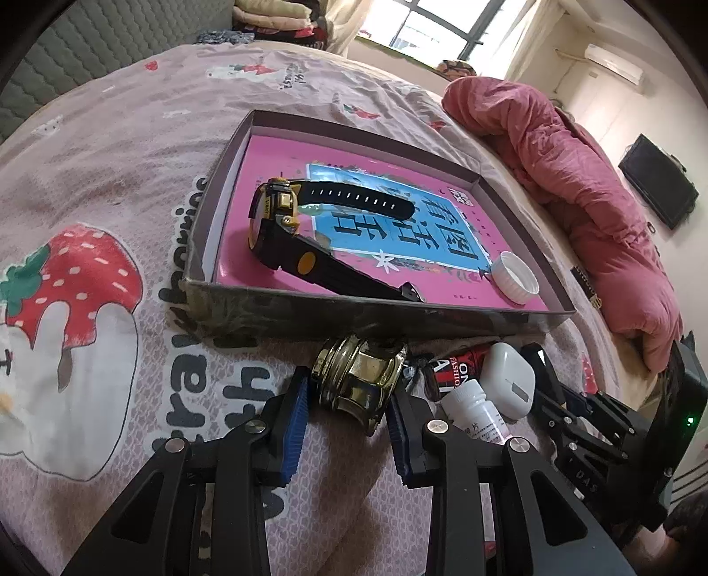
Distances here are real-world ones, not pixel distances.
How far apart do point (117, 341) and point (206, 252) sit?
6.2 cm

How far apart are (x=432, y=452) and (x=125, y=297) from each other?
0.142 metres

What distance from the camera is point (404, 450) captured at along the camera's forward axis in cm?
7.2

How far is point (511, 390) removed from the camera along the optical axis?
0.144 meters

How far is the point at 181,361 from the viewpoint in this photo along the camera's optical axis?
0.098m

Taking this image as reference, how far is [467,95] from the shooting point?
2.399ft

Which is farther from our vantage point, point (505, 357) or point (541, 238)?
point (541, 238)

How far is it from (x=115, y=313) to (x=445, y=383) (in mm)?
176

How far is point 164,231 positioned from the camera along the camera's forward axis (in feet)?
0.437

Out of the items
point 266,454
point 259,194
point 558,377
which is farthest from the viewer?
point 558,377

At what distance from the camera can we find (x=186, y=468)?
0.187 ft

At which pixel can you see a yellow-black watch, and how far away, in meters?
[283, 222], 0.114 meters

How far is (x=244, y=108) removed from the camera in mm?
265

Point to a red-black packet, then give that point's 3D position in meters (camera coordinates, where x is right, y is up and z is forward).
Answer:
(456, 368), at (0.065, -0.039, 0.154)

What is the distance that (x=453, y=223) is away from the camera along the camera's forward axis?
0.250 metres

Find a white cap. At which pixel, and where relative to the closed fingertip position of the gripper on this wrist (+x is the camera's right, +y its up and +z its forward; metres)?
(516,284), offset (0.139, 0.051, 0.066)

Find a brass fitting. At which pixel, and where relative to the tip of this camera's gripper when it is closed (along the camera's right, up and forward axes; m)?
(359, 377), offset (0.004, 0.007, -0.030)

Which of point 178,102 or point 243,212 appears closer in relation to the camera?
point 243,212

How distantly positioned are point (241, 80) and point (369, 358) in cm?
51.1

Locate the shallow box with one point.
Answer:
(354, 317)

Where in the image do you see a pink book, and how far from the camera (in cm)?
[266, 275], 13.8 cm

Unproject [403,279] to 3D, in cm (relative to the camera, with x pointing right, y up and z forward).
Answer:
(3.5, 1.6, 17.4)

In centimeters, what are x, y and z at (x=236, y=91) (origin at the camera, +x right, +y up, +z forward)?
(-17.0, 31.7, 29.1)
